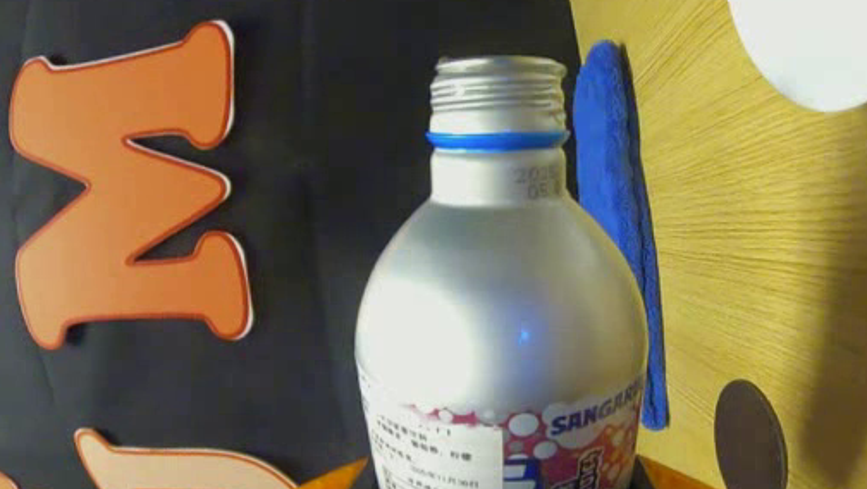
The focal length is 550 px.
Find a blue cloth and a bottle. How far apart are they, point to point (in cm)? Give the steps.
Blue cloth: pixel (604, 112), depth ≈ 46.2 cm
Bottle: pixel (504, 315), depth ≈ 9.3 cm
Offset in the image plane ≈ 17.3 cm
Depth offset = 46.2 − 9.3 = 36.9 cm
Straight-line distance = √(offset in the image plane² + depth offset²) = √(17.3² + 36.9²) = 40.8 cm
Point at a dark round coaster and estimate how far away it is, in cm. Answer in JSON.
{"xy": [749, 431], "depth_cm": 27.9}
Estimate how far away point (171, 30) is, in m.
0.515
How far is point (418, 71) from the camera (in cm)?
56.7
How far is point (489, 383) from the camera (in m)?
0.090
